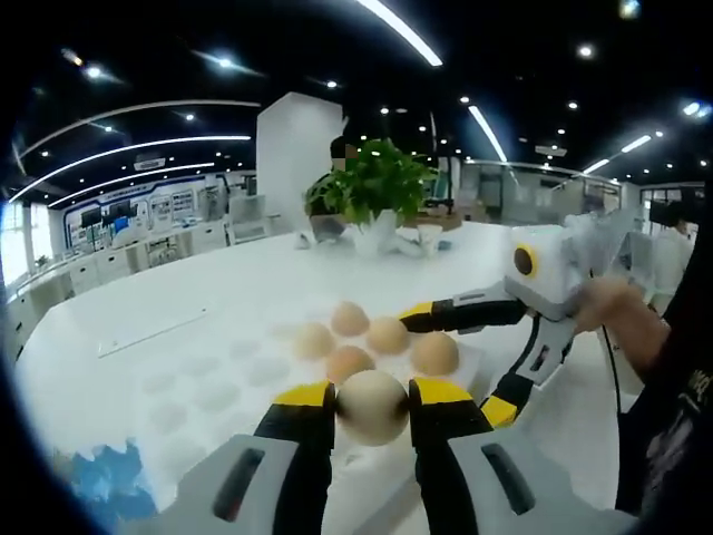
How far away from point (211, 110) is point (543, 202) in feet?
24.550

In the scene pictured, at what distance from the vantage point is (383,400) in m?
0.093

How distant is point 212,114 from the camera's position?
2.802 m

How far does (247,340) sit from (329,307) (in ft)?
0.379

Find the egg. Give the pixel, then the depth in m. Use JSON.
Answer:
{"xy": [372, 407], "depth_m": 0.091}

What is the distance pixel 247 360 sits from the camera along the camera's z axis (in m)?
0.195

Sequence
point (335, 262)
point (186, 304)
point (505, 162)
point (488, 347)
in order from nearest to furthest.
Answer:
point (488, 347) < point (186, 304) < point (335, 262) < point (505, 162)

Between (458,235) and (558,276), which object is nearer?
(558,276)

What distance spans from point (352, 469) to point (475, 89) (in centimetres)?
443.4

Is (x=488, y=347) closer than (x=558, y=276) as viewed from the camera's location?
No

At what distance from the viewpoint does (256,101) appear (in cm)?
287.5

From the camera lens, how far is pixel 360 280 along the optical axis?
1.604 feet

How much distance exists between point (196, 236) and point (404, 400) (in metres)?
2.682

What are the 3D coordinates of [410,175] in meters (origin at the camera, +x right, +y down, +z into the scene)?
(0.128, -0.276, 0.634)

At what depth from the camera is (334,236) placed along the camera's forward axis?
890mm

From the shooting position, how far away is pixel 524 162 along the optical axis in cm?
445.0

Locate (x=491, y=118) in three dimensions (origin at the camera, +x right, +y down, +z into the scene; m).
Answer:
(2.465, -2.999, 3.434)

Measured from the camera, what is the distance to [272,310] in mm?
360
